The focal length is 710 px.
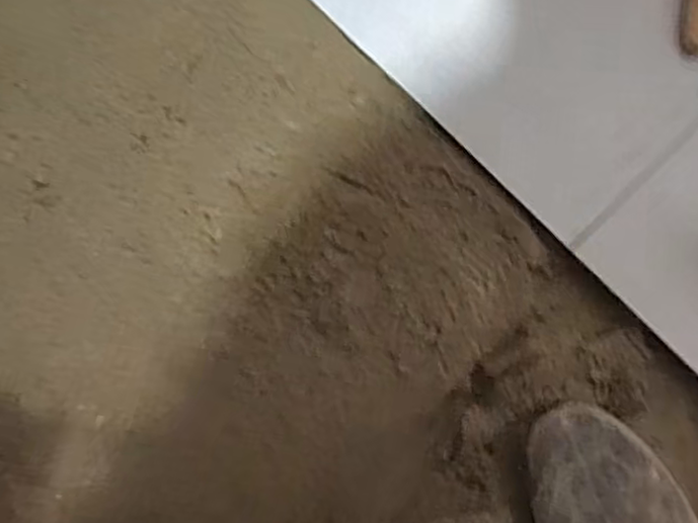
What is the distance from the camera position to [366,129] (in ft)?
1.97

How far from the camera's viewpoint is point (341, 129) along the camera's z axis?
1.981 feet

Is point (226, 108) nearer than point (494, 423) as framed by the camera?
No

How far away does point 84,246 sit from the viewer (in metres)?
0.62

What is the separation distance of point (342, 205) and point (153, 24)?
244mm

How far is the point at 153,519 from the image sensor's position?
23.05 inches

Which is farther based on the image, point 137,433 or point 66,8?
point 66,8

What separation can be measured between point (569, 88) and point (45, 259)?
45.6cm

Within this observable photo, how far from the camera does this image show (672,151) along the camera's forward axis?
1.787 feet

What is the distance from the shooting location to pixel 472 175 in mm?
573

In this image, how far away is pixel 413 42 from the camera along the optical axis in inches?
23.60

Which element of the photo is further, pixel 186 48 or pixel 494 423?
pixel 186 48

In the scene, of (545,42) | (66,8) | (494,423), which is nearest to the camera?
(494,423)

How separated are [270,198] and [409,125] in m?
0.13

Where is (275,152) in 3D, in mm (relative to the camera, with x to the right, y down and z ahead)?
(-61, -94, 609)

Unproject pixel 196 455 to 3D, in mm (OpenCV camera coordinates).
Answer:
(-113, 145, 585)

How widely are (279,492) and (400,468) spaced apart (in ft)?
0.30

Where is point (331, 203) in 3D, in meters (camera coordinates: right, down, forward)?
(-0.012, -0.049, 0.592)

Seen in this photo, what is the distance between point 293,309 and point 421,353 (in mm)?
108

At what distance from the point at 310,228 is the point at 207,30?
20.8cm

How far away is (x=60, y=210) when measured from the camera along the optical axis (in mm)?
631

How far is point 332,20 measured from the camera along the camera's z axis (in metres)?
0.61

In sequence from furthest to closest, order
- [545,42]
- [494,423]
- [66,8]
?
[66,8]
[545,42]
[494,423]
